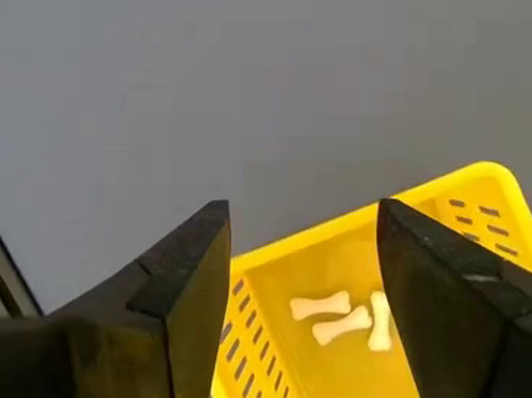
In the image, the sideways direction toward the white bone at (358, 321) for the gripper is right.
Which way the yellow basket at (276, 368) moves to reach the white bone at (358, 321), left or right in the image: right.
